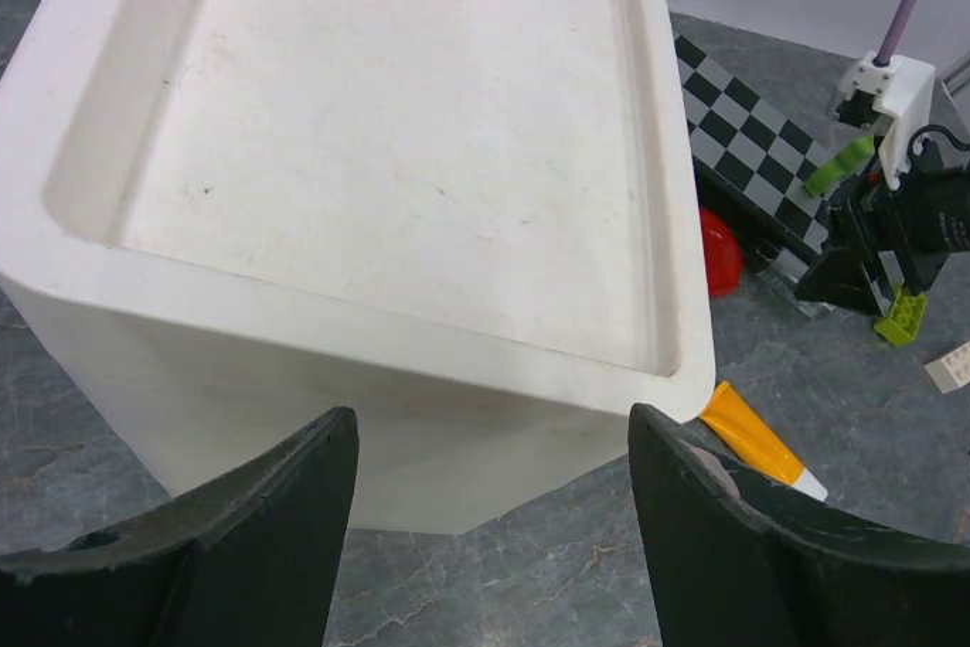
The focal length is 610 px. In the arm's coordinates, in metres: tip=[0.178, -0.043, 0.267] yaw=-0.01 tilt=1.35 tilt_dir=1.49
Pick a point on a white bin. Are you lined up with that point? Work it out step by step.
White bin: at (319, 204)
Going straight down, the gripper lands at: (367, 550)
Offset right in the image ~ -0.048 m
Offset up in the image ~ 0.070 m
Image right, in the arm's axes = (cos(yaw), sin(yaw)) = (cos(-0.01), sin(-0.01)) = (1.000, -0.010)
Image up, in the arm's axes = (-sin(yaw), cos(yaw)) = (0.010, 1.000)
Move = offset right * image right + offset up * image up = -0.048 * (1.000, -0.010) + 0.070 * (0.010, 1.000) = (-0.047, 0.070) m
New position = tip + move = (0.178, -0.043) + (-0.047, 0.070) = (0.131, 0.027) m
Distance to move = sqrt((-0.047)**2 + 0.070**2) = 0.084 m
Lined up (within 0.02 m)? 0.084 >= 0.02, so no
